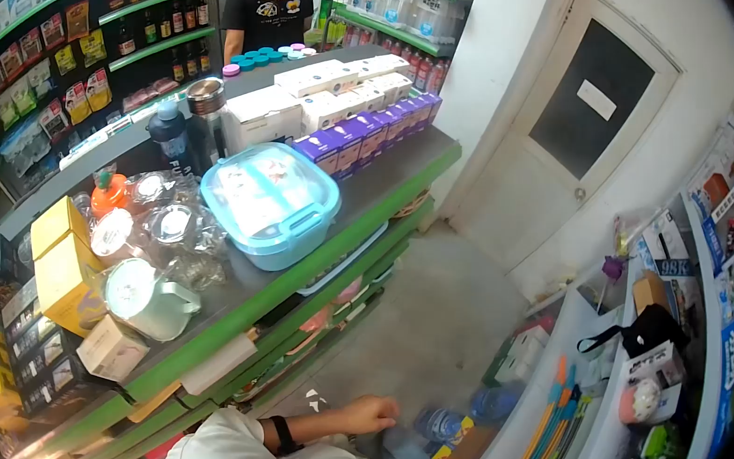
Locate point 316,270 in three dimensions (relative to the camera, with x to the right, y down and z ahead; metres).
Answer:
(-0.085, 0.070, 0.481)

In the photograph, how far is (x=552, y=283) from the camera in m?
1.513

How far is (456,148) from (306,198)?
45.8 centimetres

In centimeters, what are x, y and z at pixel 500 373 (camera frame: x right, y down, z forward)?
(73.8, 77.4, 130.0)

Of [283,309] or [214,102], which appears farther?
[283,309]

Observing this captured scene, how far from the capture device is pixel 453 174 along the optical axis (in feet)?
5.487

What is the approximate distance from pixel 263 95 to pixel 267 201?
222 millimetres

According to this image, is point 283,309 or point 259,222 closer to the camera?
point 259,222

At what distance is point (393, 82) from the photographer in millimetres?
595

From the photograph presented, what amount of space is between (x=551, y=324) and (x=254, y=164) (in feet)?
5.233

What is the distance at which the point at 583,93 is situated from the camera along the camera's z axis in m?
0.970

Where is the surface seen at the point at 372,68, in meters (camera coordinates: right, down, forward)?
(0.020, -0.379, 0.603)

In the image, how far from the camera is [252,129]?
0.424 metres

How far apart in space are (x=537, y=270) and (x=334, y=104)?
1643 millimetres

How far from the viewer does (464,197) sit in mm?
1761

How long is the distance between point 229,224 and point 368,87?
1.346ft

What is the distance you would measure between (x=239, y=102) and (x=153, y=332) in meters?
0.386

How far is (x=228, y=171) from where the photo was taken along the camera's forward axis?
15.46 inches

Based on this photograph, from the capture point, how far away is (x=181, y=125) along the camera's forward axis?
357mm

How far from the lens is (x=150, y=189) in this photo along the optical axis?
0.325 meters
